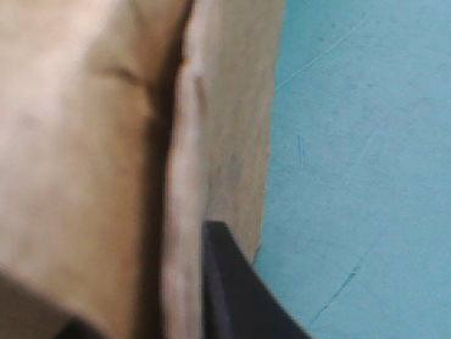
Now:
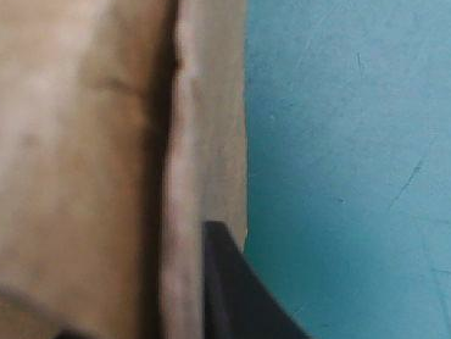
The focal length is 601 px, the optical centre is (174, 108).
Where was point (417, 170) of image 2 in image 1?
[351, 276]
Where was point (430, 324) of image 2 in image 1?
out of view
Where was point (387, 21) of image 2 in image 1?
[334, 109]
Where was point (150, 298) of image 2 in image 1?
on the gripper
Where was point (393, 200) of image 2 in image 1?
[319, 309]
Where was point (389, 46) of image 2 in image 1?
[334, 135]
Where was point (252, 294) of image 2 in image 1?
on the gripper
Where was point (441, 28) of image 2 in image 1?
[392, 125]
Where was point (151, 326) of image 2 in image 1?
on the gripper
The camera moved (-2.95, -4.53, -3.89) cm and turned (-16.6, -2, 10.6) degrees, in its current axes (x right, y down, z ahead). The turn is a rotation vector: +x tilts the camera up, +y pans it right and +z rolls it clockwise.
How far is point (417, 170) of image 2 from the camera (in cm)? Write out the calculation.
Match in image 1: (351, 276)
Lens distortion: small
With the camera's turn undone = (351, 276) rotated by (16.6, 2, -10.6) degrees = (380, 63)
Shift in y = 63 - 170 = -107 px
Pixels from centre = 63 - 108 = -45 px
Depth = (focal length * move down - pixels from centre * move ahead) / shift = (601 * (-4.53) - (-45) * (-3.89)) / (-107) = (-2722.53 - 175.05) / (-107) = -2897.58 / (-107) = 27.1 cm
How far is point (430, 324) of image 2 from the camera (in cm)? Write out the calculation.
Match in image 1: out of view, so can't triangulate
Depth by eye ≈ 26.1 cm
